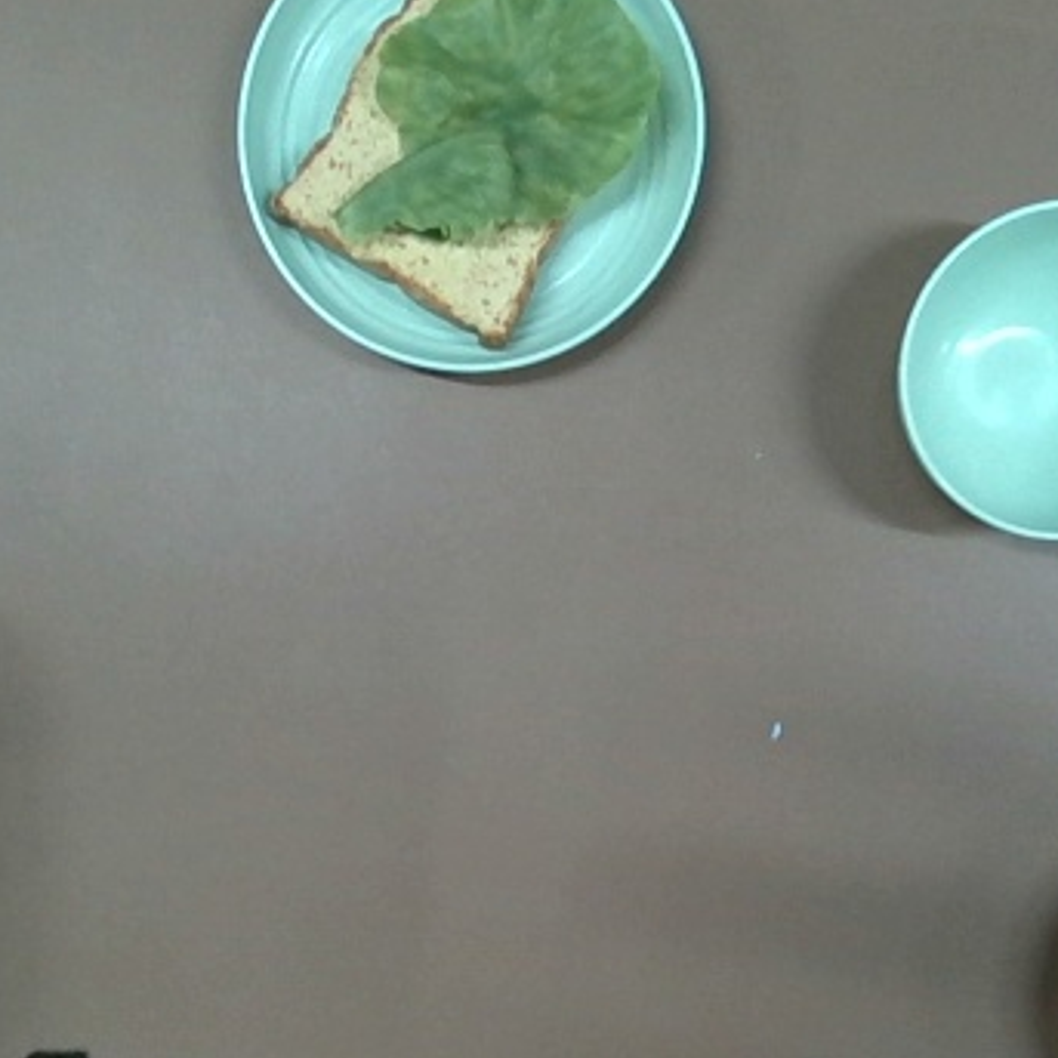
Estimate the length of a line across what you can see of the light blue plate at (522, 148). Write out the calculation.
Physical size ≈ 20.0 cm
Edge pixels: (239, 148), (704, 148)
Size in the image = 704 − 239 = 465 px
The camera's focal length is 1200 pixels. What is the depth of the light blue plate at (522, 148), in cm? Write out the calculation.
Depth = focal length × physical size ÷ size in the image = 1200 × 20.0 ÷ 465 = 51.6 cm
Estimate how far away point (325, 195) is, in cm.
50.8
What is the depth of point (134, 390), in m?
0.55
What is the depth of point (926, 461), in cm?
49.0
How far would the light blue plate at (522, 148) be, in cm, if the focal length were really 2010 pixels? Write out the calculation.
Depth = focal length × physical size ÷ size in the image = 2010 × 20.0 ÷ 465 = 86.5 cm
